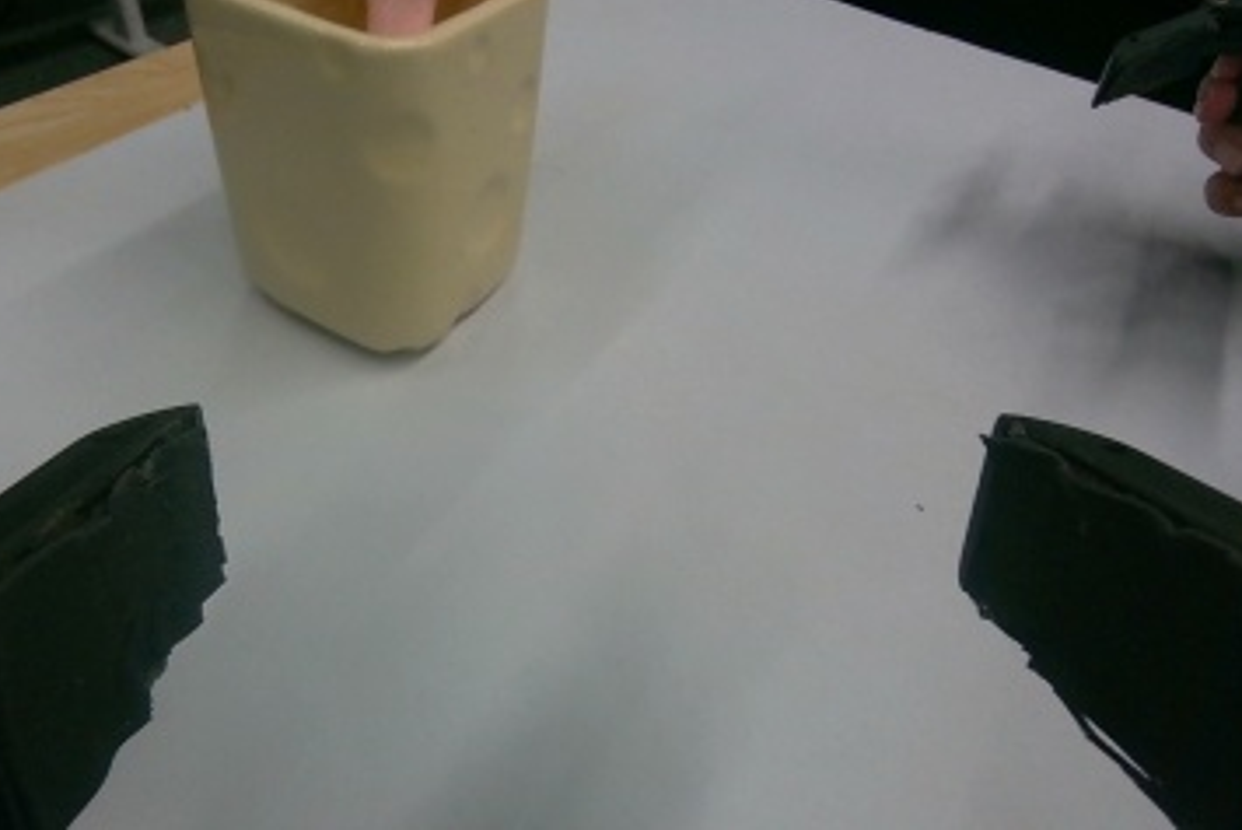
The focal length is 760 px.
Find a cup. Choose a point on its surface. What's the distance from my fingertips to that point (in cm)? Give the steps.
Where the fingertips would meet: pixel (582, 460), depth ≈ 11.4 cm
Cup: pixel (372, 155), depth ≈ 20.1 cm
Ahead = object depth - fingertip depth = 20.1 - 11.4 = 8.7 cm
Right of the fingertips ≈ -4.8 cm
Down from the fingertips ≈ -7.5 cm
Total distance = √(ahead² + right² + down²) = √(8.7² + (-4.8)² + (-7.5)²) = 12.4 cm
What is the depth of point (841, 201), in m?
0.36
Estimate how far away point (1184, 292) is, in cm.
33.9
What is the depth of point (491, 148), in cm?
22.8
